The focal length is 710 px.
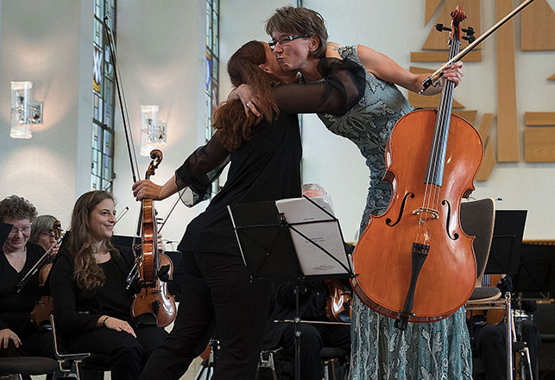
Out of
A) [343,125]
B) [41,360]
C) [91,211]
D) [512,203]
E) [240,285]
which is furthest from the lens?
[512,203]

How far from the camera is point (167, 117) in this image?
24.8 feet

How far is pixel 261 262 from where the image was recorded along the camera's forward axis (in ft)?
6.70

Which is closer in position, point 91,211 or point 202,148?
point 202,148

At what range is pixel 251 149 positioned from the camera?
2.06m

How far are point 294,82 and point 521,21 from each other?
750 cm

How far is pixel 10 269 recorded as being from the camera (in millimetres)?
3902

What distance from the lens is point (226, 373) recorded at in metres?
1.98

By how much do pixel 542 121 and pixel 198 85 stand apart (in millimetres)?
4201

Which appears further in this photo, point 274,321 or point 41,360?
point 274,321

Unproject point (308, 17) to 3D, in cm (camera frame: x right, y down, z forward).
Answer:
(9, -52, 217)

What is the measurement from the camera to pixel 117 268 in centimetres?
386

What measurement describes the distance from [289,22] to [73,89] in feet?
13.7

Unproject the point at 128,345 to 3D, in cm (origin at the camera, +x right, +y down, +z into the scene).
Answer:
(-72, 75, 343)

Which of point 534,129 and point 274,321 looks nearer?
point 274,321

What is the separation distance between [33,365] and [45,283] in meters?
0.85

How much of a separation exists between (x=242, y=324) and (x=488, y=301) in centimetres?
165

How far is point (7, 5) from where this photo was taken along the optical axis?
5945 millimetres

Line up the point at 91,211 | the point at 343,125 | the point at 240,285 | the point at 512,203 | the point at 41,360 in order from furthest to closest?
1. the point at 512,203
2. the point at 91,211
3. the point at 41,360
4. the point at 343,125
5. the point at 240,285

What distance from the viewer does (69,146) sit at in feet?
19.4

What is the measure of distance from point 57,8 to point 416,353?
189 inches

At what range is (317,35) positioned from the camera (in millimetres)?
2193

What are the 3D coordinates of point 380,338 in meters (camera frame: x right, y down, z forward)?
(0.34, 0.50, 2.39)
